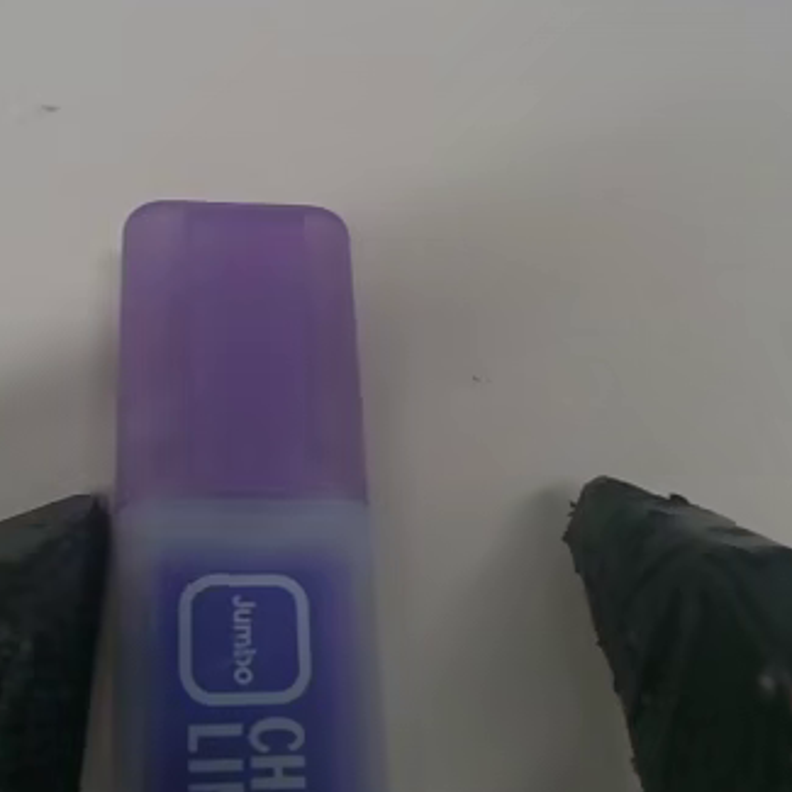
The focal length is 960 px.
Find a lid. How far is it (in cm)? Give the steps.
Position in the image: (237, 405)
Endpoints: (123, 353), (354, 353)
Span in the image = 354 - 123 = 231 px
Real span: about 2.5 cm
Depth = focal length * real span / span in the image = 960 * 2.5 / 231 = 10.4 cm
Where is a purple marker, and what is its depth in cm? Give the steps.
Position in the image: (244, 522)
Endpoints: (122, 617), (368, 607)
Span in the image = sqrt((368 - 122)^2 + (617 - 607)^2) = 246 px
Real span: about 2.3 cm
Depth = focal length * real span / span in the image = 960 * 2.3 / 246 = 9.0 cm
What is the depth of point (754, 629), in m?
0.069
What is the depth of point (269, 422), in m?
0.097
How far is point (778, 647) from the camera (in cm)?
6.7
